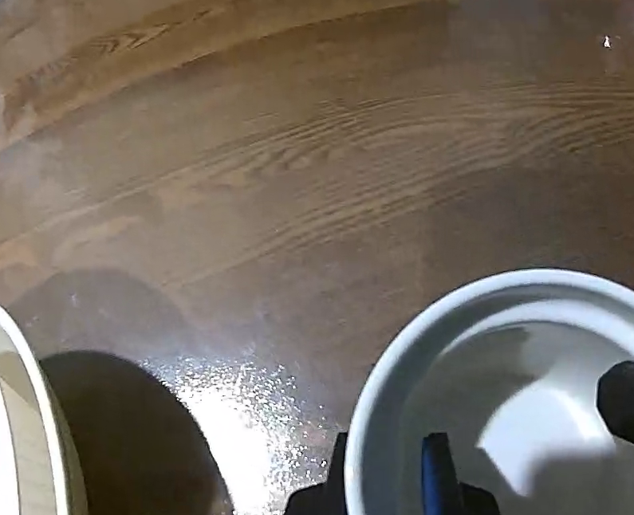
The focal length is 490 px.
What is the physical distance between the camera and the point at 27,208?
0.23m

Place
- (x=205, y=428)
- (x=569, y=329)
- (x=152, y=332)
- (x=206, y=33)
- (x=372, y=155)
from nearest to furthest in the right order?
1. (x=569, y=329)
2. (x=205, y=428)
3. (x=152, y=332)
4. (x=372, y=155)
5. (x=206, y=33)

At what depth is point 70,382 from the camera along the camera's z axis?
17.6 centimetres

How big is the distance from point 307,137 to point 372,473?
0.501 ft

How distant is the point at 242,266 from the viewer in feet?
0.60

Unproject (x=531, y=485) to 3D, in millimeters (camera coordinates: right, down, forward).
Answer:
(58, 62, 114)

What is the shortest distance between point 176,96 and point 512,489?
235 millimetres

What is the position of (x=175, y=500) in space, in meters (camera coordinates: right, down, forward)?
(-0.051, 0.079, 0.147)

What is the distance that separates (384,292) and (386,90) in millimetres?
103

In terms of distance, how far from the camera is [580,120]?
0.634 feet

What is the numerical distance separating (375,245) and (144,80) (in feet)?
0.58

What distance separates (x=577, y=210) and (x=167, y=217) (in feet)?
0.55

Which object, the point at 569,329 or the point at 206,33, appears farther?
the point at 206,33

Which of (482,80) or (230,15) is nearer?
(482,80)

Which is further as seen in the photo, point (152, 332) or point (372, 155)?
point (372, 155)

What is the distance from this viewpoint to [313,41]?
24.5 cm

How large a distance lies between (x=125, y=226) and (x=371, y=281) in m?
0.11

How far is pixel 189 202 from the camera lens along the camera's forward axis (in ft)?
0.67

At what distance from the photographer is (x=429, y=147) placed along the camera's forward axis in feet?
0.65

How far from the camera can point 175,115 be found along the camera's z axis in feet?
0.77

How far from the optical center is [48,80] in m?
0.29

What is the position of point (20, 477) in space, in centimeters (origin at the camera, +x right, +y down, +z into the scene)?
(-7.7, 5.0, 9.7)

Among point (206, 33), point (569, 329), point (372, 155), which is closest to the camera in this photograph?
point (569, 329)
